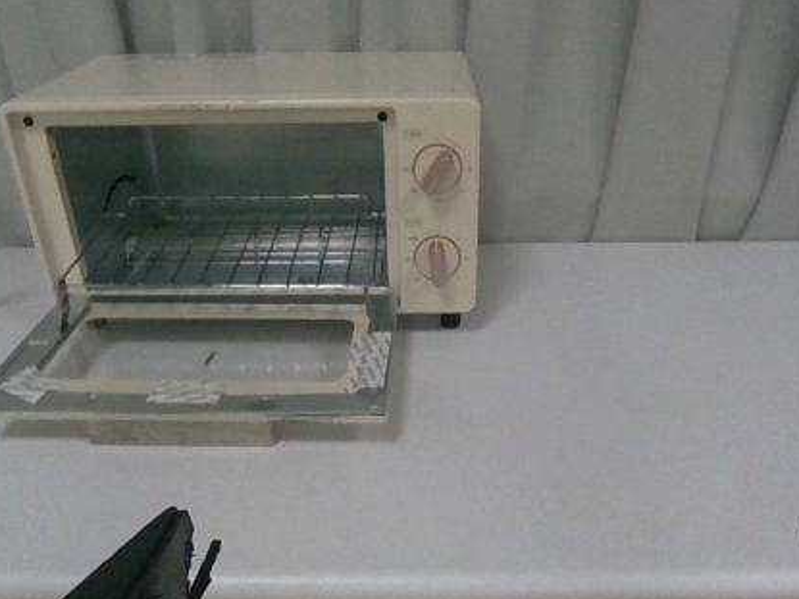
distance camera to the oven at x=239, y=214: 767 millimetres
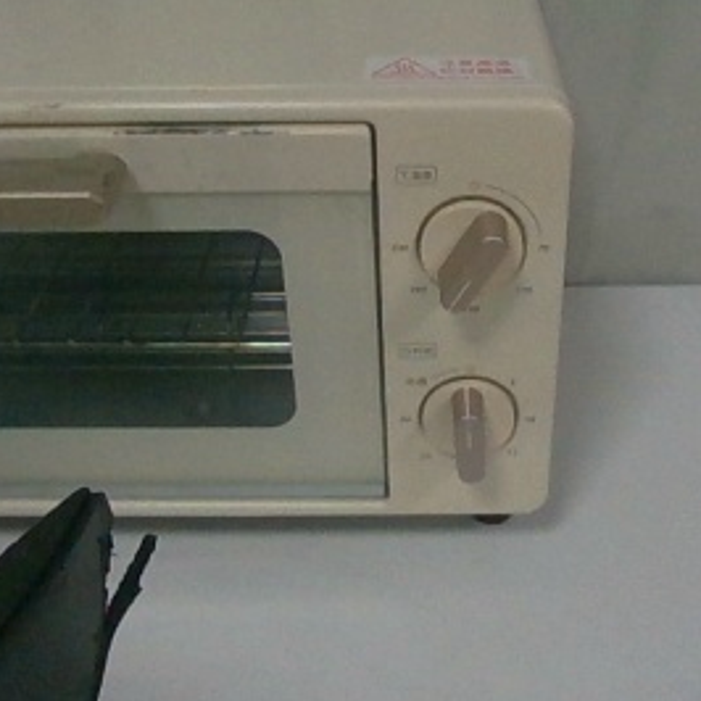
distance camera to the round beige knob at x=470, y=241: 348 millimetres
